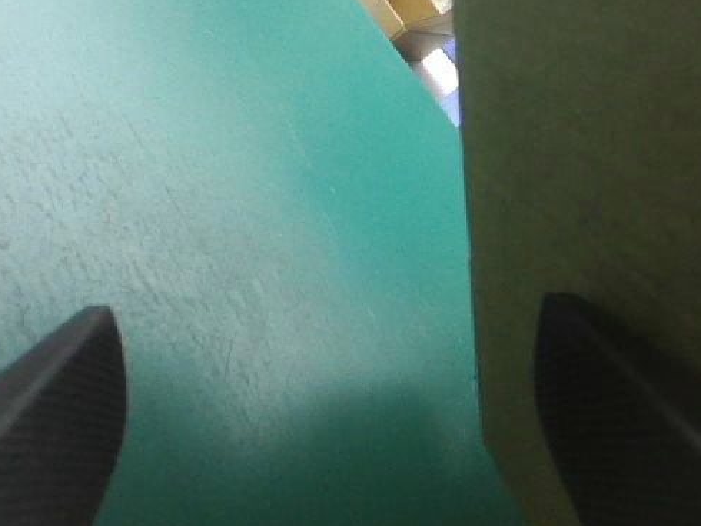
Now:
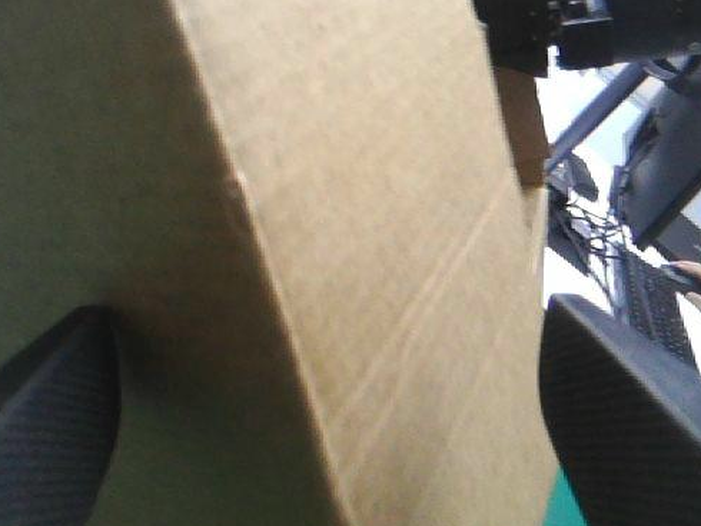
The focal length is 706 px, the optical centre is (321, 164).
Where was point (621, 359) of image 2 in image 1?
on the gripper
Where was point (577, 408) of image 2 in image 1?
on the gripper
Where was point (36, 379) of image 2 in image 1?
on the gripper
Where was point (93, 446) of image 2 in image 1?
on the gripper
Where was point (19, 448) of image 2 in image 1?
on the gripper
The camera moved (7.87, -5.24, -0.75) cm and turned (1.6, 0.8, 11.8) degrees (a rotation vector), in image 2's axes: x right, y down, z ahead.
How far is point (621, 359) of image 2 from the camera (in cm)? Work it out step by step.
Same point in image 1: it moves with the camera, so can't triangulate
Depth by eye ~ 9.2 cm
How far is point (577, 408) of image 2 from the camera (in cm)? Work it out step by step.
Same point in image 1: it moves with the camera, so can't triangulate
Depth by eye ~ 10.4 cm
